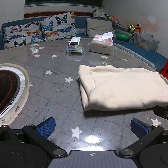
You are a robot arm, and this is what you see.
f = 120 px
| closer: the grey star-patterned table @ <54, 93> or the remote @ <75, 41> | grey star-patterned table |
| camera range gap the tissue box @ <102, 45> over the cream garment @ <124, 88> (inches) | 8.5 |
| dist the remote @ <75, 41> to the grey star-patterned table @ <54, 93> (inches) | 15.1 |
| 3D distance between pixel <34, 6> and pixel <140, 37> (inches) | 86.4 |
